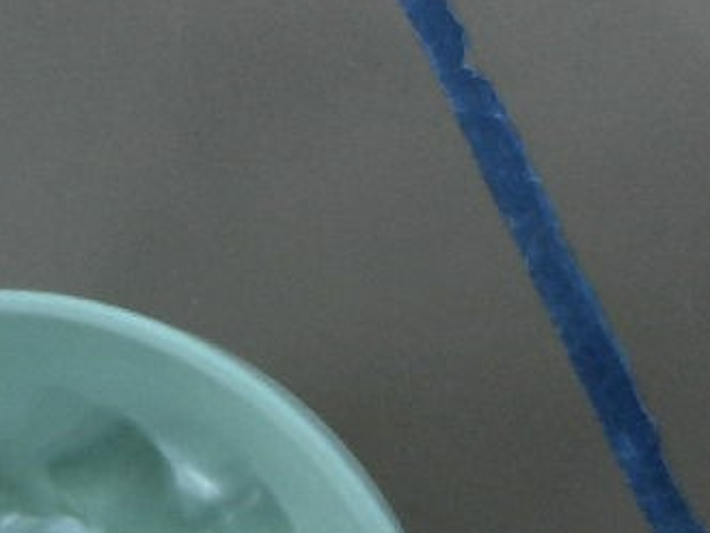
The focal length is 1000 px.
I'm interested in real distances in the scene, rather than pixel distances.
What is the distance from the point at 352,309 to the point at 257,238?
2.6 cm

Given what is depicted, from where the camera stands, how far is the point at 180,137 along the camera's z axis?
217 millimetres

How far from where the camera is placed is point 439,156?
0.668 feet

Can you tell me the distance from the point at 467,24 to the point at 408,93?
0.019 m

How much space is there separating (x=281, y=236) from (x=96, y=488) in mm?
62

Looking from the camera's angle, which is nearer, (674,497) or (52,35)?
(674,497)

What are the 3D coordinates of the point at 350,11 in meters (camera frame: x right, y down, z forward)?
(-0.001, -0.054, 0.207)

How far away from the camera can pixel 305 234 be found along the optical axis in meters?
0.210

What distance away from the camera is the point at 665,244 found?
0.194m

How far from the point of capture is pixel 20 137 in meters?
0.226

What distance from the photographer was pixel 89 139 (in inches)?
8.73

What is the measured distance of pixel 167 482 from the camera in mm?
201

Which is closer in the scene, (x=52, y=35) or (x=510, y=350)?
(x=510, y=350)

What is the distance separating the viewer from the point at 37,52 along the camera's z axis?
22.4 cm

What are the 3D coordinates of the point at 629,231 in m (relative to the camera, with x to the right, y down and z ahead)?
(0.054, -0.007, 0.195)

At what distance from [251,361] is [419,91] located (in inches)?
2.63

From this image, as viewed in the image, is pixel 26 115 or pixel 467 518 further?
pixel 26 115

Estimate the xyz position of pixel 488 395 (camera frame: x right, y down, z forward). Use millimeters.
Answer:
(27, 26, 202)

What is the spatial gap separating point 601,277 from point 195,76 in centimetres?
9.6

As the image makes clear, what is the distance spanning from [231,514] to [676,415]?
3.48 inches

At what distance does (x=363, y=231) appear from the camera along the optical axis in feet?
0.681
